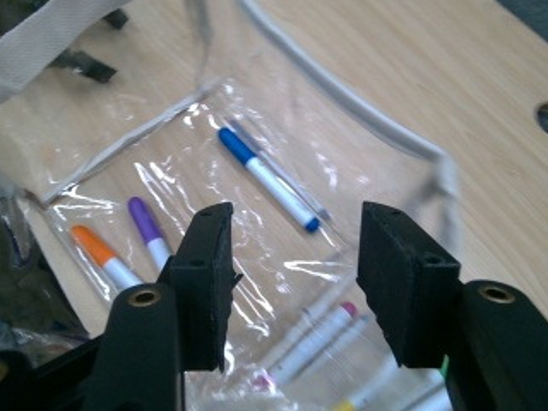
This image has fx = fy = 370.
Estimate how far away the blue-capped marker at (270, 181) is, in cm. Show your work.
Actual span ≈ 13.2 cm
Opposite edges: (220, 130), (315, 228)
Apparent span = √((315 − 220)² + (228 − 130)²) = 136 px
Distance from the camera = focal length × actual span ÷ apparent span = 370 × 13.2 ÷ 136 = 35.9 cm
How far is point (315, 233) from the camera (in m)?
0.343
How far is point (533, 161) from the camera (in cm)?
38.7
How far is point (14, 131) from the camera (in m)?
0.364
